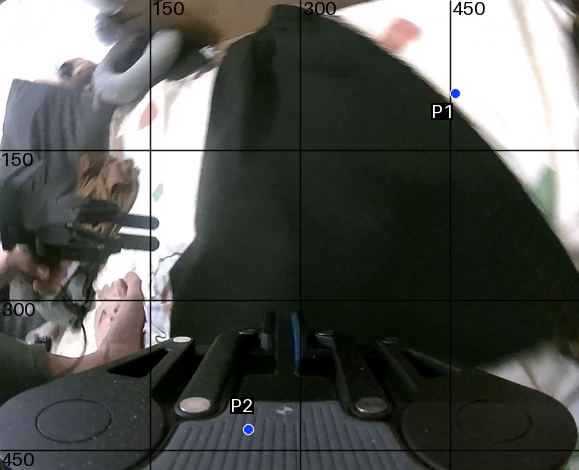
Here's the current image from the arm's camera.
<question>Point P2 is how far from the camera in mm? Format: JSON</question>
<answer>{"result_mm": 47}</answer>
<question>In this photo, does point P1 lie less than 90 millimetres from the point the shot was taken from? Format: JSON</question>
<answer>{"result": false}</answer>
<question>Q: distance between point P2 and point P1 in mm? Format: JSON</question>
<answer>{"result_mm": 265}</answer>
